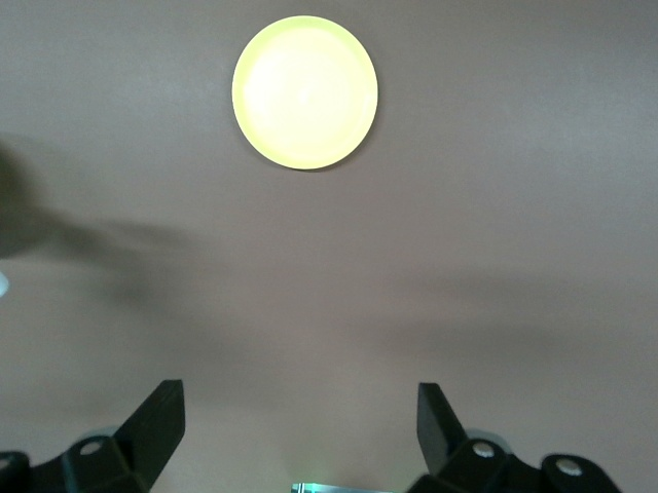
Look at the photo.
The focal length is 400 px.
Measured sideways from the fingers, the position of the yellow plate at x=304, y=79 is twenty millimetres left.
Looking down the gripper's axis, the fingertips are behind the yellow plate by three hundred seventy-eight millimetres.
